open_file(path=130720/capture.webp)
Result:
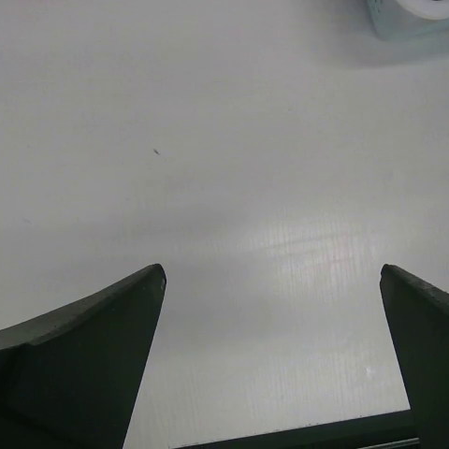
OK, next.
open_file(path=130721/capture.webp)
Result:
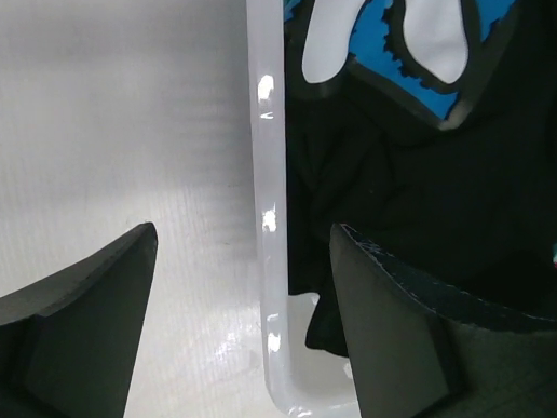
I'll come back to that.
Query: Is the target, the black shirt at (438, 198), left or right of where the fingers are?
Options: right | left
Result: right
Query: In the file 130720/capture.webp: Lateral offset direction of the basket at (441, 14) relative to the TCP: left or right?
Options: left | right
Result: right
